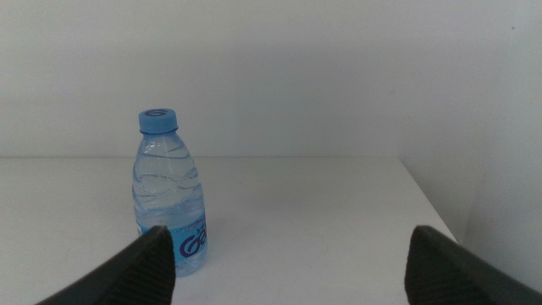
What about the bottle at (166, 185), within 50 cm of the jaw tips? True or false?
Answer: true
